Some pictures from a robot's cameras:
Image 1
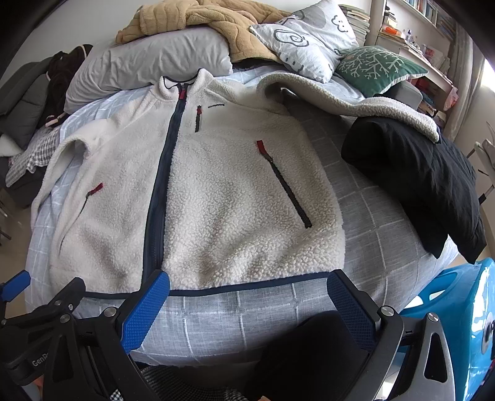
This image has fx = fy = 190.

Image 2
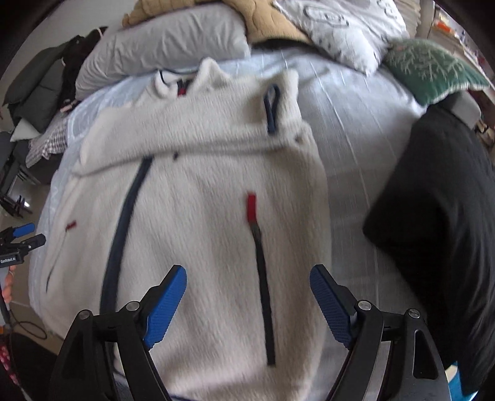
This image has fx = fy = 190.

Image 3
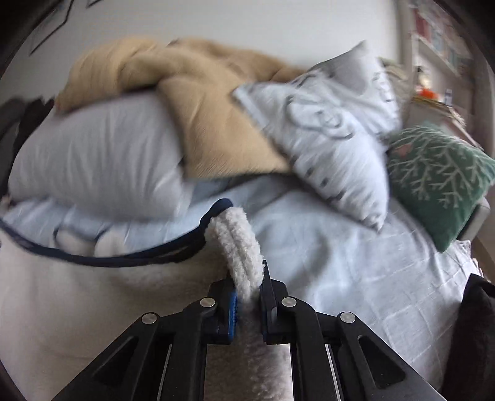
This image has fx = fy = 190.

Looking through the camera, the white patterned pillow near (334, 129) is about 29.4 centimetres away.
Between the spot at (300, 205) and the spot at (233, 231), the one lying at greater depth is the spot at (300, 205).
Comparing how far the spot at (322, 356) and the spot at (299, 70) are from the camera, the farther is the spot at (299, 70).
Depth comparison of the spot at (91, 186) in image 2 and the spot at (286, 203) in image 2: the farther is the spot at (91, 186) in image 2.
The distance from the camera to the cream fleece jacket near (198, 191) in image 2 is 24.4 centimetres.
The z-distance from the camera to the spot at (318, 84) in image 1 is 51.8 centimetres.
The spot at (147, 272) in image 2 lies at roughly 19.6 centimetres from the camera.
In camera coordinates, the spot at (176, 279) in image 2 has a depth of 9.7 centimetres.
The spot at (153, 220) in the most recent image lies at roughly 27.7 centimetres from the camera.
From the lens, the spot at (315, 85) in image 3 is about 39.0 centimetres away.
